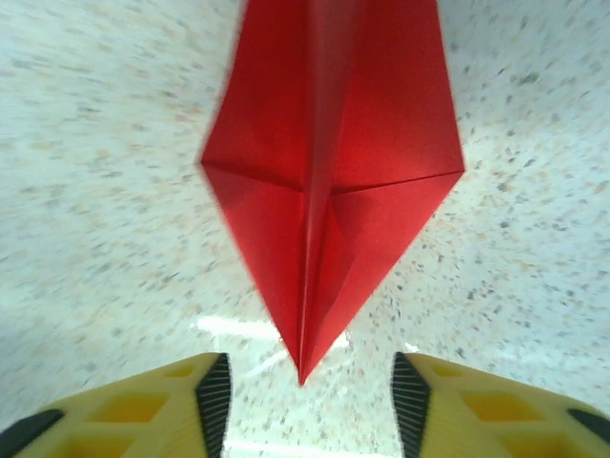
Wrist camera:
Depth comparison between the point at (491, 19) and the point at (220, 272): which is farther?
The point at (220, 272)

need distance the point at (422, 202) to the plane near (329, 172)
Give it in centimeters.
3.7 centimeters

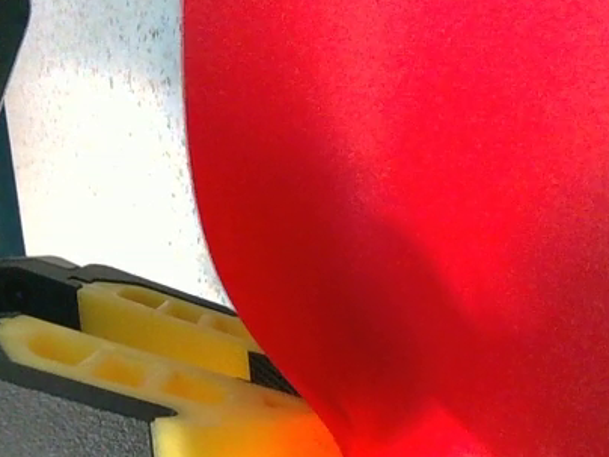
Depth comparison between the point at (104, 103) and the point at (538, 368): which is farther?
The point at (104, 103)

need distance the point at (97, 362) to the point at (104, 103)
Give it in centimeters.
20.7 centimeters

